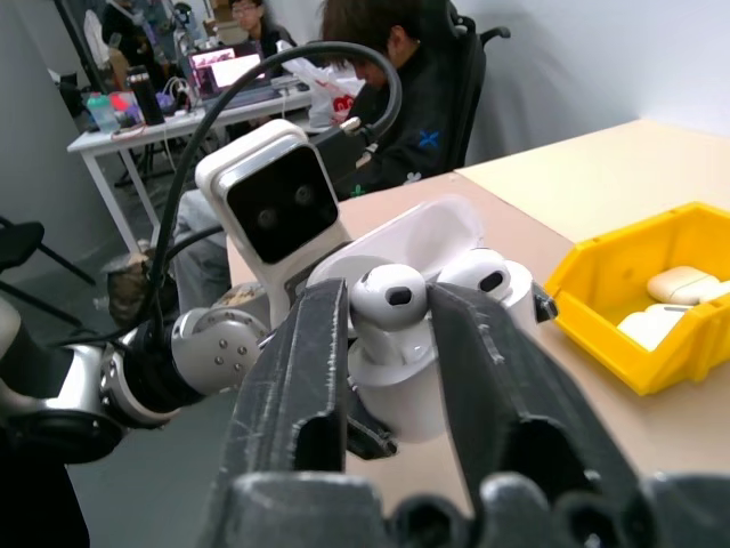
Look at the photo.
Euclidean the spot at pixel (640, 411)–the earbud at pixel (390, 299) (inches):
11
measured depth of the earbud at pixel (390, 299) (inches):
4
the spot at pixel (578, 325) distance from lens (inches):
13
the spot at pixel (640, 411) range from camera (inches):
12
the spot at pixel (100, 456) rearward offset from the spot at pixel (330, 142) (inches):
3
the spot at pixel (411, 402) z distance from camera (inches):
5
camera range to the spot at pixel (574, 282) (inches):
14
